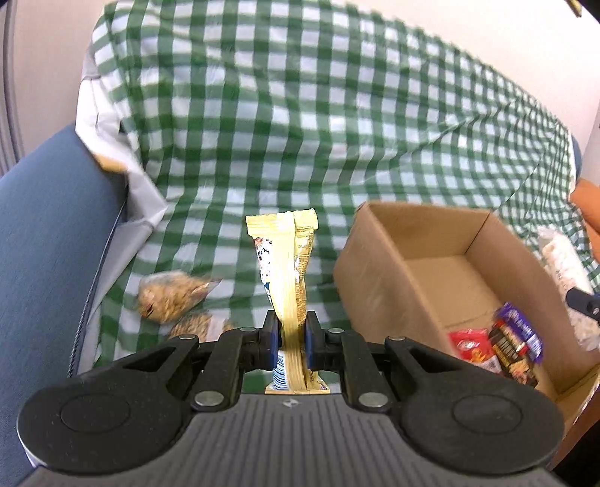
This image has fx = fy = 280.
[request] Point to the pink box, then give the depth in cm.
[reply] I don't see any pink box in this image.
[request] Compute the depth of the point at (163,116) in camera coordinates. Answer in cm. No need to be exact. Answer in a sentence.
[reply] As far as I can tell, the point at (163,116) is 39 cm from the camera.
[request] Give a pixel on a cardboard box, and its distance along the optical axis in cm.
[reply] (379,277), 28 cm
